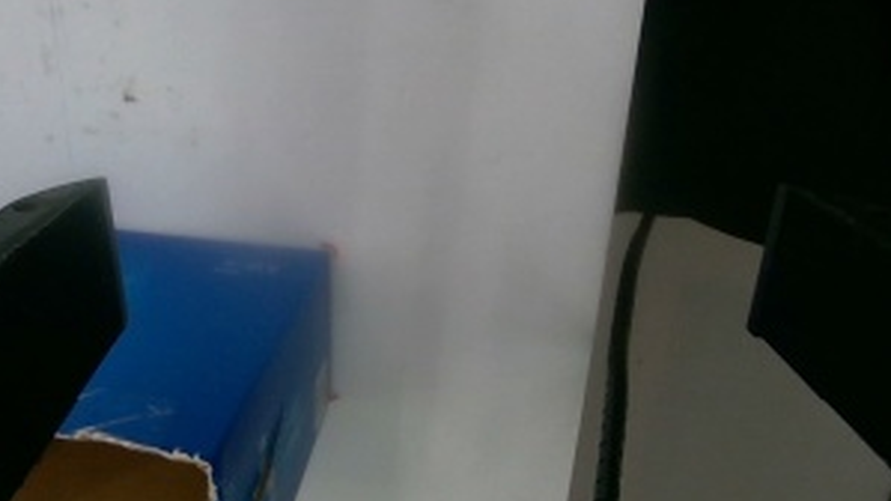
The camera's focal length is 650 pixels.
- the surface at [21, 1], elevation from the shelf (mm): 0
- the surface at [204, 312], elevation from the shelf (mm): 74
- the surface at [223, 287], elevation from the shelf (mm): 51
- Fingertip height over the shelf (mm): 215
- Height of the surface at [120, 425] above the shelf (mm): 152
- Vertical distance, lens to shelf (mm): 321
